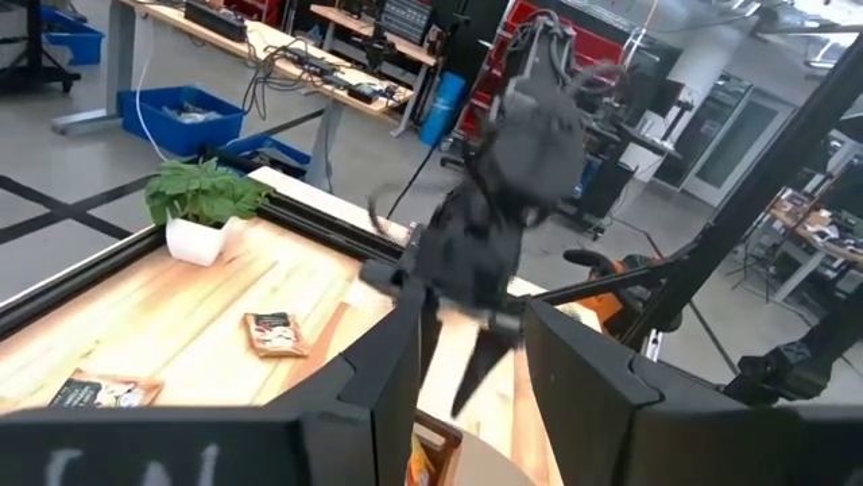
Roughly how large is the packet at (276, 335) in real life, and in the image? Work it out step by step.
Real span ≈ 6.1 cm
Edges: (248, 335), (301, 335)
Apparent span = 301 - 248 = 53 px
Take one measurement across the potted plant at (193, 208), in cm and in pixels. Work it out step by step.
Real span ≈ 11.6 cm
Edges: (168, 239), (225, 169)
Apparent span = sqrt((225 - 168)^2 + (239 - 169)^2) = 90 px
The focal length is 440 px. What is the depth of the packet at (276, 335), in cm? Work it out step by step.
Distance = focal length * real span / apparent span = 440 * 6.1 / 53 = 50.6 cm
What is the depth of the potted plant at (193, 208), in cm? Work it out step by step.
Distance = focal length * real span / apparent span = 440 * 11.6 / 90 = 56.7 cm
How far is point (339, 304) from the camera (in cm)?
63.0
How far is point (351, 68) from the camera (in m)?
2.301
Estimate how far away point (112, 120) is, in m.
2.435
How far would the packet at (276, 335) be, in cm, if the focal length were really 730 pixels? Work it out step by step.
Distance = focal length * real span / apparent span = 730 * 6.1 / 53 = 84.0 cm
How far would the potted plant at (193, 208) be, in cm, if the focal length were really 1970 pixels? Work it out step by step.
Distance = focal length * real span / apparent span = 1970 * 11.6 / 90 = 253.9 cm
